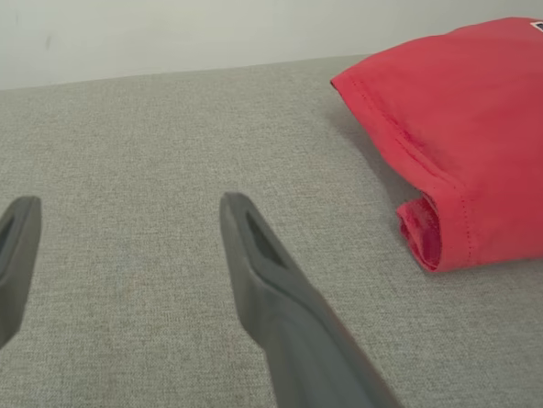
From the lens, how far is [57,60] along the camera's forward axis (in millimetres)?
542

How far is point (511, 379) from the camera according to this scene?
0.680ft

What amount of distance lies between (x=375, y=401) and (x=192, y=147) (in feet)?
0.850

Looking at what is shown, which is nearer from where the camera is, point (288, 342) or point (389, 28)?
point (288, 342)

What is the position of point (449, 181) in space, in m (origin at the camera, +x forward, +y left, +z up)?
(0.240, -0.081, 0.011)

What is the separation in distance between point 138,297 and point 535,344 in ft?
0.563

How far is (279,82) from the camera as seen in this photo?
16.40 inches

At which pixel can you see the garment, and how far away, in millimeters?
(533, 133), 260 millimeters

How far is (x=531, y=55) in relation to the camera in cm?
31.0

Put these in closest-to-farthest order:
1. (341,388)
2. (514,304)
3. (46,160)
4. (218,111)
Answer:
(341,388) → (514,304) → (46,160) → (218,111)

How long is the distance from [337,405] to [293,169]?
0.234 meters

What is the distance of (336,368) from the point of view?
72 millimetres

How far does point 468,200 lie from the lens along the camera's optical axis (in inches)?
9.08

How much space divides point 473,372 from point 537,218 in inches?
3.05

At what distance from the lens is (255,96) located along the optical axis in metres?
0.382

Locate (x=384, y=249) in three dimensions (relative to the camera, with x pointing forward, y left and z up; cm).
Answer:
(25.1, -5.5, -2.3)

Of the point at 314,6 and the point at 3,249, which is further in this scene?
the point at 314,6

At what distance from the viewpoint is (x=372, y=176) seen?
0.980 ft
